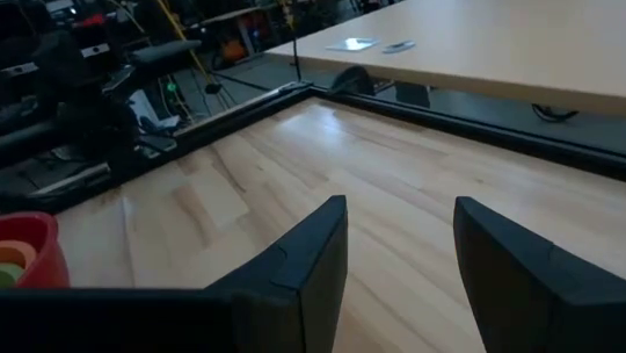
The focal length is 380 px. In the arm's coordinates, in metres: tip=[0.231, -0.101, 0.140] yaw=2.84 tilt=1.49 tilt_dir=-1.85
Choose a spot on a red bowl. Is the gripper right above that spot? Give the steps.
Red bowl: pixel (30, 227)
Going straight down, the gripper lands: below the picture
Error right in the picture ≈ -0.291 m
Error up in the picture ≈ 0.145 m
Picture right, in the arm's axes = (cos(yaw), sin(yaw)) = (cos(2.84), sin(2.84)) = (-0.955, 0.297)
Picture up, in the arm's axes = (-sin(yaw), cos(yaw)) = (-0.297, -0.955)
Move = error right · picture right + error up · picture up = -0.291 · (-0.955, 0.297) + 0.145 · (-0.297, -0.955) = (0.235, -0.225) m
Target = tip + move = (0.231, -0.101) + (0.235, -0.225) = (0.466, -0.326) m
Distance to move = √(0.235² + (-0.225)²) = 0.325 m
Lined up (within 0.02 m)? 0.325 ≥ 0.02, so no
